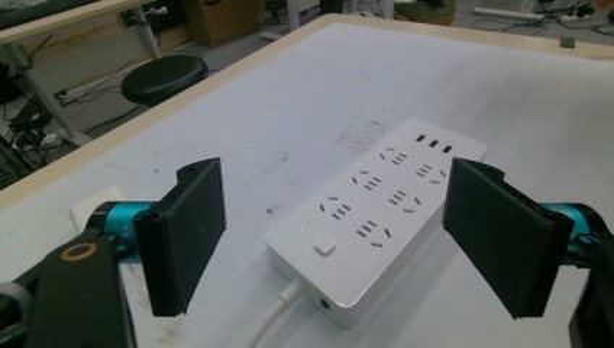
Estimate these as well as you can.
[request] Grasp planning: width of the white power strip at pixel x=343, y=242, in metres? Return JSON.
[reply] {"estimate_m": 0.087}
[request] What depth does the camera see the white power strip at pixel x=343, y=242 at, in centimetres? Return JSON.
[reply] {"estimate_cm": 23.2}
